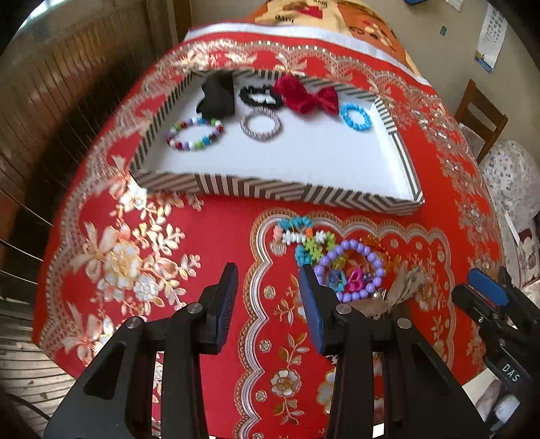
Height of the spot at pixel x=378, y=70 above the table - 2.9 cm
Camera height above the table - 19.1 cm
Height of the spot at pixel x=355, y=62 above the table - 3.1 cm
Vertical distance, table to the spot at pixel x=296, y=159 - 0.0 cm
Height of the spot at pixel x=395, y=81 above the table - 2.4 cm
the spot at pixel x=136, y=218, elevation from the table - 0.0 cm
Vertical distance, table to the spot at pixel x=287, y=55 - 1.9 cm
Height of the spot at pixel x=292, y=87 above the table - 3.0 cm
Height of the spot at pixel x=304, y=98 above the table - 2.2 cm
